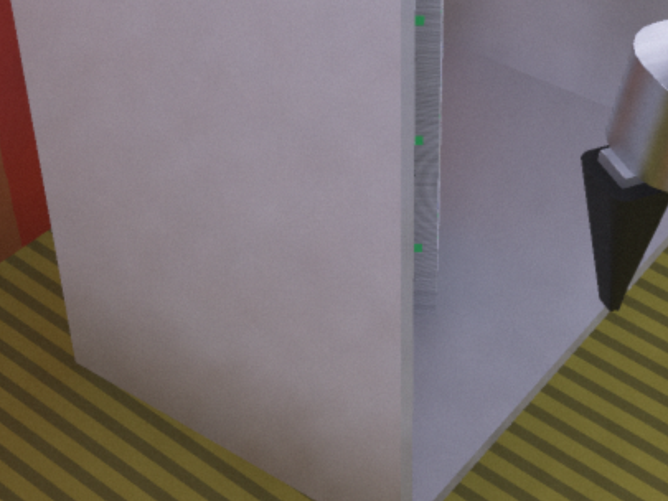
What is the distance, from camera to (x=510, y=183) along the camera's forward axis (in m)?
0.911

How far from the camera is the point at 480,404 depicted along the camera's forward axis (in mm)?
796

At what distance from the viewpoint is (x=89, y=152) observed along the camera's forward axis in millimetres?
720

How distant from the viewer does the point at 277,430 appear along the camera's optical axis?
754 millimetres

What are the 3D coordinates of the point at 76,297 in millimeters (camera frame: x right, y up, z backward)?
(-119, -22, -797)

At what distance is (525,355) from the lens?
818mm

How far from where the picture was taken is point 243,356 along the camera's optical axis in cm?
73.7

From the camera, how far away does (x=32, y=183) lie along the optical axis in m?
0.879

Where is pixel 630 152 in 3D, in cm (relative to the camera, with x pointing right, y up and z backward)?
(10.8, 3.6, -62.4)

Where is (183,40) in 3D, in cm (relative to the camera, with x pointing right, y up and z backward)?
(-5.6, 7.8, -63.6)

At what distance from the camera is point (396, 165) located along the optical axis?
0.602 metres

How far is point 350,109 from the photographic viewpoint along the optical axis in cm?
60.0

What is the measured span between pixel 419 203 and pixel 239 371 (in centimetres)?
11.8
